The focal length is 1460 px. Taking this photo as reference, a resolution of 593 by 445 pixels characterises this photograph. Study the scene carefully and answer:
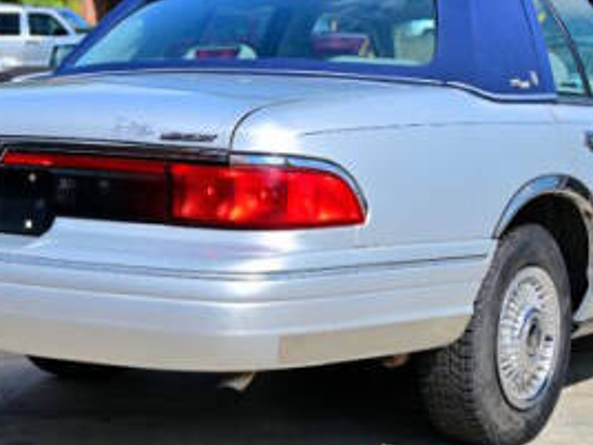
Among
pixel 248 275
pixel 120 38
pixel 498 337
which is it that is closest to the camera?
pixel 248 275

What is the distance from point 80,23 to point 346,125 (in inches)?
1018

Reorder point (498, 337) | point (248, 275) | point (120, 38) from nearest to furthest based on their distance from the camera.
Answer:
point (248, 275)
point (498, 337)
point (120, 38)

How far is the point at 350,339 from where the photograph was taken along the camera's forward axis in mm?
3913

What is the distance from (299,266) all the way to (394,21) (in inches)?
52.5

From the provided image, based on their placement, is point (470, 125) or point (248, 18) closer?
point (470, 125)

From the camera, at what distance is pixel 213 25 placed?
514 cm

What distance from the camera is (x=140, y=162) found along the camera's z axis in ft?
12.7

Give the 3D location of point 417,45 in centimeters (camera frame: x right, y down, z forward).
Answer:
(39, -57, 471)

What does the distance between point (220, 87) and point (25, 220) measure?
2.29ft

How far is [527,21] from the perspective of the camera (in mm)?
4833

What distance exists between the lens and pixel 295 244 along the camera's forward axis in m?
3.76

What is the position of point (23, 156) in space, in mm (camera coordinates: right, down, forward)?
(-767, -186, 4081)

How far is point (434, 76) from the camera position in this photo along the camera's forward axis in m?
4.54

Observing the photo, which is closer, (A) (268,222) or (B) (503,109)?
(A) (268,222)

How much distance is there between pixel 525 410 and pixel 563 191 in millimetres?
707

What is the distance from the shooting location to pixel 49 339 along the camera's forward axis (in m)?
3.93

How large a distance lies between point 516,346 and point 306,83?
106cm

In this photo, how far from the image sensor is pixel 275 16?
16.5 feet

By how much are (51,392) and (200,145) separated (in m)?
2.06

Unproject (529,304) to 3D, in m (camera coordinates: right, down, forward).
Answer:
(0.74, 0.26, 4.65)

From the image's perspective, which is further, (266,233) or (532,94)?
(532,94)

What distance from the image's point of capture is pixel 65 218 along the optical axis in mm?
4003
